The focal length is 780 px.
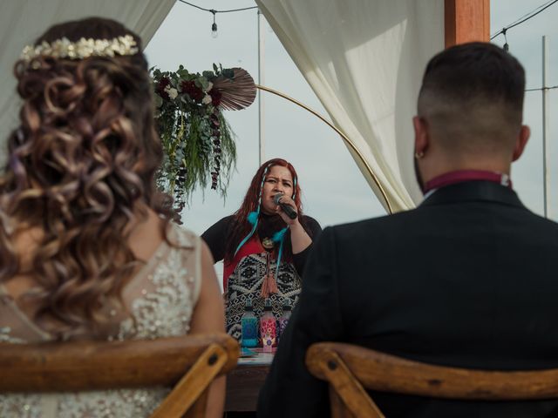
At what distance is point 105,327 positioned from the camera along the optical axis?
1.40 metres

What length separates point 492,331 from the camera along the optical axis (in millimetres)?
1456

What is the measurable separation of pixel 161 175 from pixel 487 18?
176 centimetres

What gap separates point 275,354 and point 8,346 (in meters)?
0.54

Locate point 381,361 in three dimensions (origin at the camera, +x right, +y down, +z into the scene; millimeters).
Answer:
(182, 272, 1386)

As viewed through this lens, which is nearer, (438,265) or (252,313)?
(438,265)

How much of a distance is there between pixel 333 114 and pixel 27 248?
2.90 metres

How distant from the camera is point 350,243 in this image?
1547 millimetres

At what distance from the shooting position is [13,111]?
388 centimetres

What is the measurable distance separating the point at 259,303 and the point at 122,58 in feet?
8.23

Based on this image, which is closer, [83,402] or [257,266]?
[83,402]

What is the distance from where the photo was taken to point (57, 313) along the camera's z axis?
1371 mm

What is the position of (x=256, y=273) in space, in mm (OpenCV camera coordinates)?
(-113, 327, 3973)

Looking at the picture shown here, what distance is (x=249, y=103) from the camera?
4.08m

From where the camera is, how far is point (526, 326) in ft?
4.83

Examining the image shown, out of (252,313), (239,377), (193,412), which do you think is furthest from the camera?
(252,313)

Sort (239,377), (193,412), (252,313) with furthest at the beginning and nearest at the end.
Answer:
1. (252,313)
2. (239,377)
3. (193,412)

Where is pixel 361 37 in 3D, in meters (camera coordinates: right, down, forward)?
(0.44, -0.92, 4.20)

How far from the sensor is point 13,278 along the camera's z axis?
140cm

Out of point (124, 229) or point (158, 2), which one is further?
point (158, 2)

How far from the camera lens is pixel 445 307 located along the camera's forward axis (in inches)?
57.7

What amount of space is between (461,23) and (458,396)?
9.15 ft

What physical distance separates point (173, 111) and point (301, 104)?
3.74 ft
